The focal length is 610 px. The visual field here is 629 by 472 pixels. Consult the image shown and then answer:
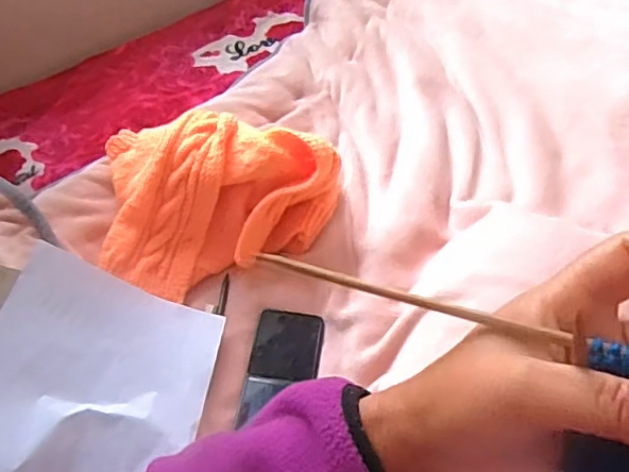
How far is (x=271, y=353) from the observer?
2.151ft

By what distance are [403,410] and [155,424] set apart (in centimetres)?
36.2

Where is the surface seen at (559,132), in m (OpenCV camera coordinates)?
(0.343, -0.149, 0.920)

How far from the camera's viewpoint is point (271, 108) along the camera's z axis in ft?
2.93

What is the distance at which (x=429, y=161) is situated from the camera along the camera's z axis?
80.1 centimetres

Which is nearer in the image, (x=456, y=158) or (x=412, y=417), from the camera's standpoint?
(x=412, y=417)

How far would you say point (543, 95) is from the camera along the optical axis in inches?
38.13

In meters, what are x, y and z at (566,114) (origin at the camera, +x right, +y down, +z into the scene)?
(0.363, -0.179, 0.944)

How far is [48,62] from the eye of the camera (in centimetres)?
131.1

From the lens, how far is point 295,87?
0.94 metres

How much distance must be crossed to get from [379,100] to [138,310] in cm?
52.6

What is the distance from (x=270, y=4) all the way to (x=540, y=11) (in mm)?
500

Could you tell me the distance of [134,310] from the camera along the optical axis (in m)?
0.61

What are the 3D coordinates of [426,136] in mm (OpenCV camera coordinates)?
(146, -135, 849)

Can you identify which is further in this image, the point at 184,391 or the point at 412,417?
the point at 184,391

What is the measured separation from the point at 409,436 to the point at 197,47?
3.212 feet

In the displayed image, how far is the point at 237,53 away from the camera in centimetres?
109.2

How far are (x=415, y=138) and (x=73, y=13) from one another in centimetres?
82.2

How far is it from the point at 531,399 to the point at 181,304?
49.5 centimetres

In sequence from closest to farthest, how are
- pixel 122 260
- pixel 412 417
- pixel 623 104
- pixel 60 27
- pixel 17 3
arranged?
1. pixel 412 417
2. pixel 122 260
3. pixel 623 104
4. pixel 17 3
5. pixel 60 27

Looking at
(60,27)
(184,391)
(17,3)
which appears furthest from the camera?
(60,27)

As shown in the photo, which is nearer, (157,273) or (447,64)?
(157,273)

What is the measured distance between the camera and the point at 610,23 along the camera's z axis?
1.12m
